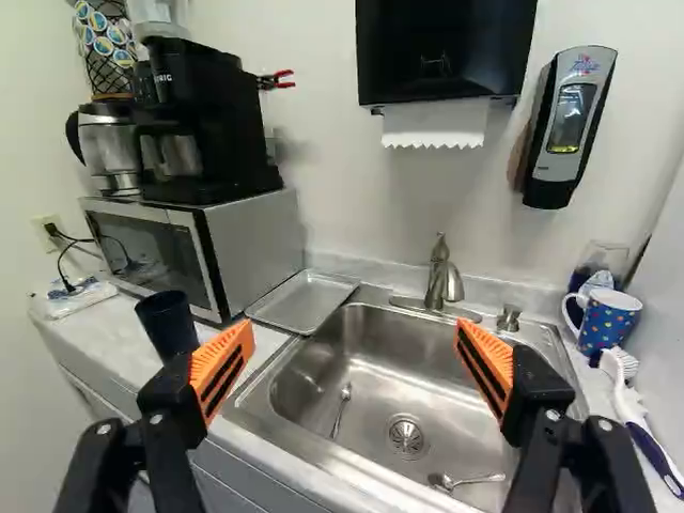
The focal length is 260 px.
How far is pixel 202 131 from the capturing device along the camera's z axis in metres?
0.596

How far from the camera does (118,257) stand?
28.88 inches

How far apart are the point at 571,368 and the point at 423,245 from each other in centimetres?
43.5

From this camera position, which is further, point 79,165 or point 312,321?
point 79,165

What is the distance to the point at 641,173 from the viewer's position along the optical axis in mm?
502

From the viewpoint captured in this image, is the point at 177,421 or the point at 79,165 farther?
the point at 79,165

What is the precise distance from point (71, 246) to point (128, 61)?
581 mm

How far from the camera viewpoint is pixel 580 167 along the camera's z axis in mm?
485

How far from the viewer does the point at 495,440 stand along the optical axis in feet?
1.891

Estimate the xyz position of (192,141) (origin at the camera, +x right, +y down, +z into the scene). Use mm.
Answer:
(-398, -313, 629)

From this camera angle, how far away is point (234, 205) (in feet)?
2.033

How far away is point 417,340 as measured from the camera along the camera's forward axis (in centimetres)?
69.5

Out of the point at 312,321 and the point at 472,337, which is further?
the point at 312,321

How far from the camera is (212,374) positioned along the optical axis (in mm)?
128

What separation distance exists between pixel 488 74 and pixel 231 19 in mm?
771

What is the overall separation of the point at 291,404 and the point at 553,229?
74.1 centimetres

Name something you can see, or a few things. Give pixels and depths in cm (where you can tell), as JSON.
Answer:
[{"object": "dotted blue mug", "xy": [609, 319], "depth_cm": 49.6}, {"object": "faucet", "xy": [440, 280]}, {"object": "steel sink", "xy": [369, 369], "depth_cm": 75.8}, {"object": "shallow metal tray", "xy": [305, 300], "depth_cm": 75.1}, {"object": "brush", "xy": [625, 390], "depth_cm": 45.3}]

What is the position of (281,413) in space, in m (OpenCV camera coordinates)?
(-0.141, 0.289, 0.503)
